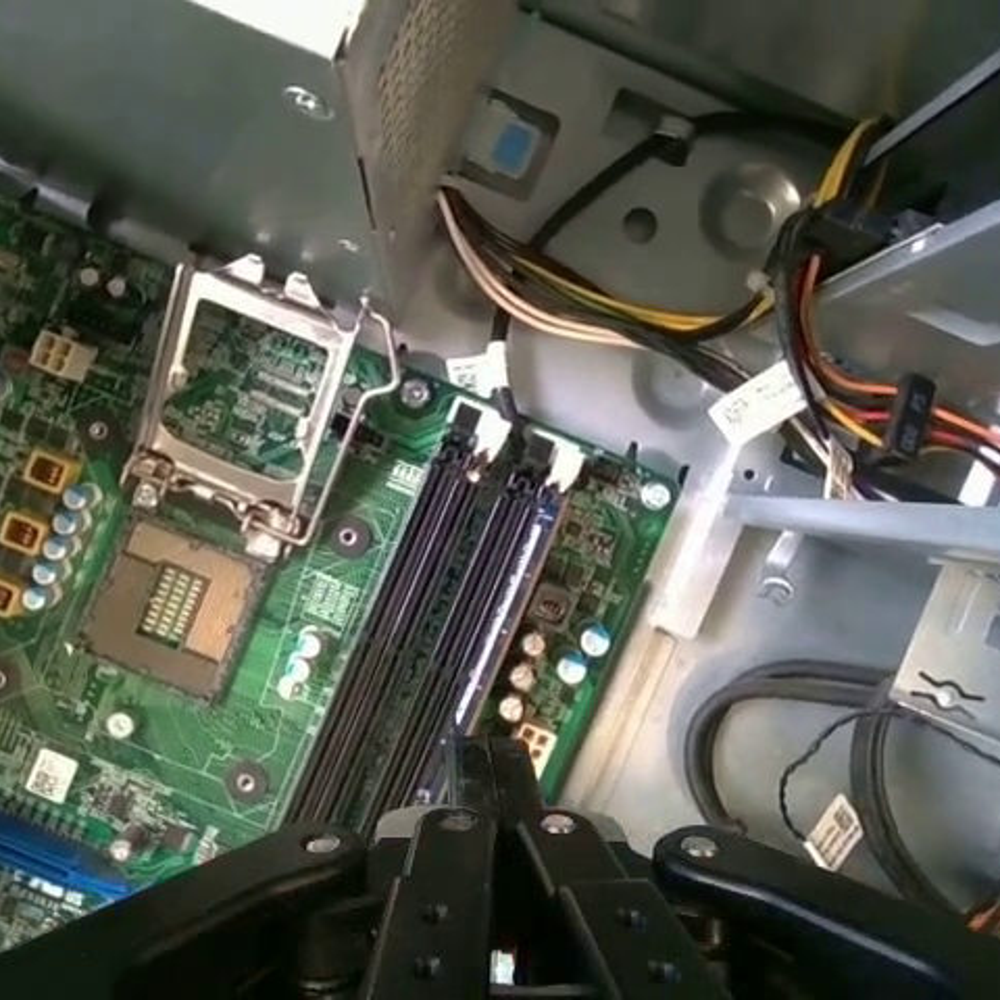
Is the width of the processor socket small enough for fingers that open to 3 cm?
no
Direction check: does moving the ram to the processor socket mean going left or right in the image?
left
